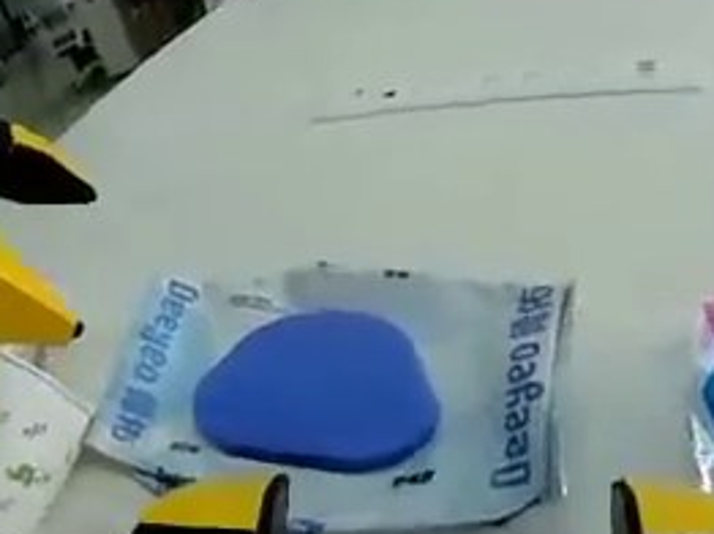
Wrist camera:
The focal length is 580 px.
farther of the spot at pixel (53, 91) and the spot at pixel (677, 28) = the spot at pixel (53, 91)
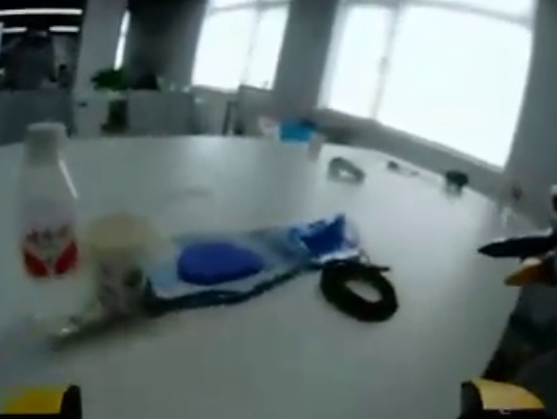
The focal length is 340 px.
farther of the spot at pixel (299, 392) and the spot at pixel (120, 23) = the spot at pixel (120, 23)
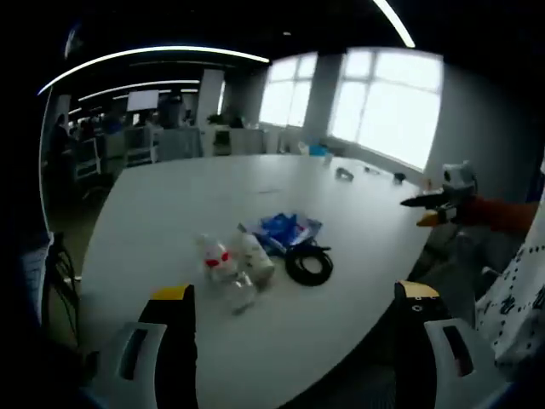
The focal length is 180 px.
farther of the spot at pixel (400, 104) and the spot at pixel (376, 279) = the spot at pixel (400, 104)
